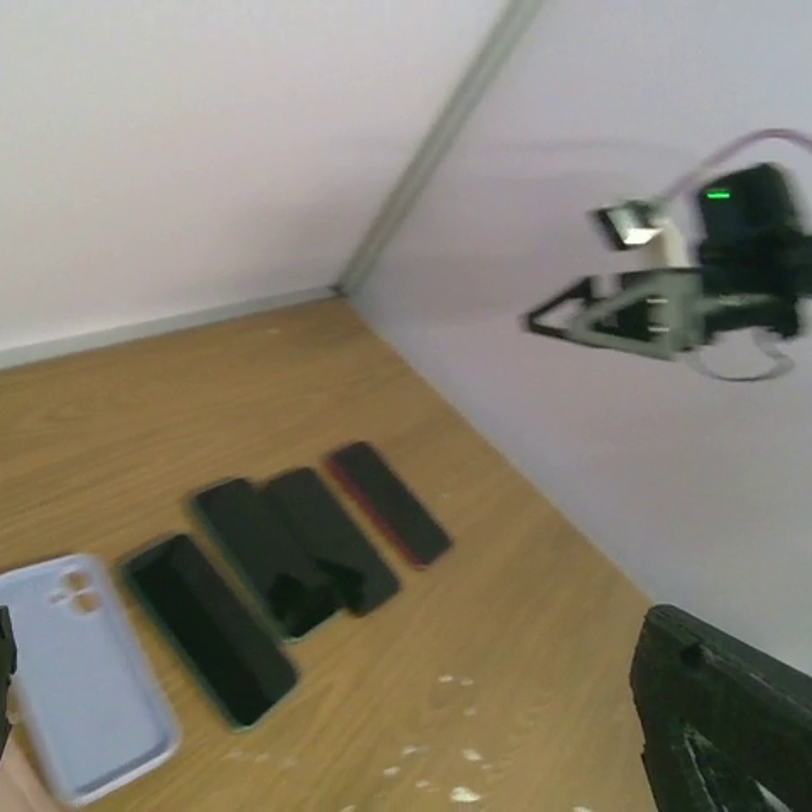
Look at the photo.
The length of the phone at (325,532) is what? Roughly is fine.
6 in

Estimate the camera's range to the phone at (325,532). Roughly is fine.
24 in

